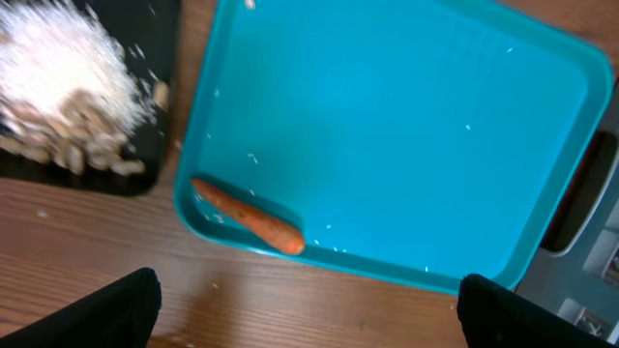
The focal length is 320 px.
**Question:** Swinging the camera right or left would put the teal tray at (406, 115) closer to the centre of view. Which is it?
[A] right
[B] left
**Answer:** A

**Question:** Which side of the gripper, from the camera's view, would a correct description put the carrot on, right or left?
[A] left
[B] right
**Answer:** A

